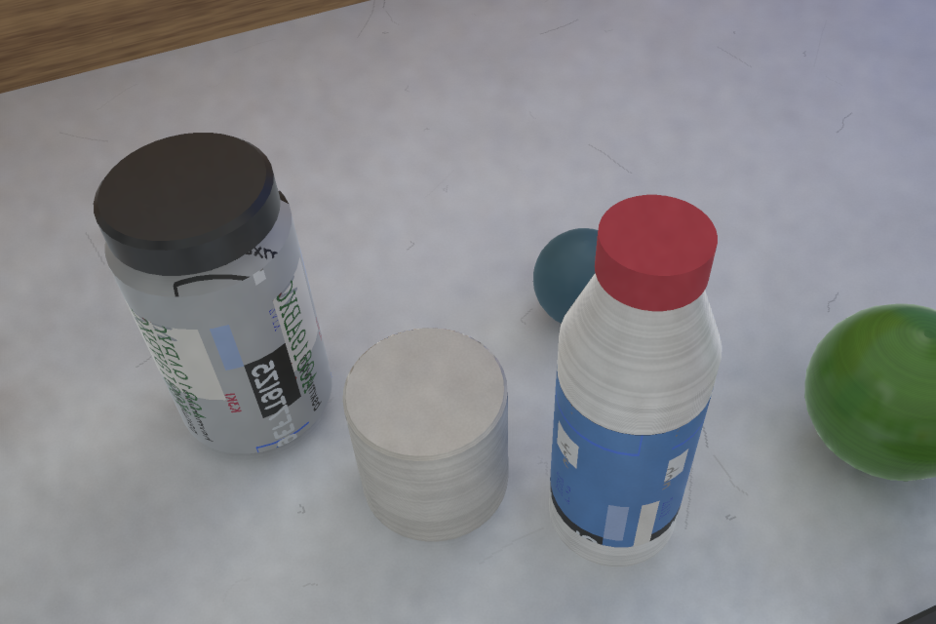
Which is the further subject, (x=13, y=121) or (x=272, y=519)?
(x=13, y=121)

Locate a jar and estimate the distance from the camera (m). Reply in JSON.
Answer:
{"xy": [217, 288], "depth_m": 0.279}

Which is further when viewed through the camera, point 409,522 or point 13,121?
point 13,121

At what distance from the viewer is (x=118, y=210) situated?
0.907ft

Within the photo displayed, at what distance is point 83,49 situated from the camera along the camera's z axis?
0.529 m

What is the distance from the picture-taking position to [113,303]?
41.0 cm

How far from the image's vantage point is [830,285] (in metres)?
0.401

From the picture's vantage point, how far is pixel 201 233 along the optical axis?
268 mm

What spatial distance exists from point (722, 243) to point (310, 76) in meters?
0.262

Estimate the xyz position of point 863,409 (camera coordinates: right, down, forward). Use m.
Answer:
(0.133, 0.033, 0.300)

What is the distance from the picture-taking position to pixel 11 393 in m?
0.377

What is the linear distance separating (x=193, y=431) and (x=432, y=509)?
105 mm

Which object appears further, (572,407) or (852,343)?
(852,343)

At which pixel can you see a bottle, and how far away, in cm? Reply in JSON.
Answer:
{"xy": [634, 381], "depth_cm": 24.0}

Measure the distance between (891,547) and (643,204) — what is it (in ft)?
0.570

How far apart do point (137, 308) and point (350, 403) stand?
0.249ft

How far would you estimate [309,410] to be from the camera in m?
0.347

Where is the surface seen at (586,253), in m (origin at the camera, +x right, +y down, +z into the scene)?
(0.048, -0.023, 0.360)

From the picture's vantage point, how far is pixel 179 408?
0.338m
